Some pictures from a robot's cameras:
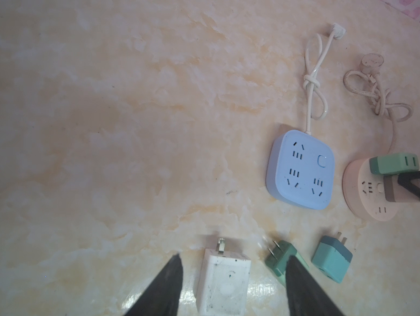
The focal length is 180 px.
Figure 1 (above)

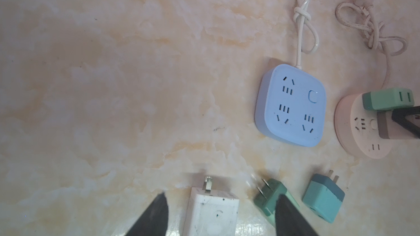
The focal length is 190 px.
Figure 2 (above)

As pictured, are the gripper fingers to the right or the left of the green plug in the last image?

left

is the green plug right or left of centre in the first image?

right

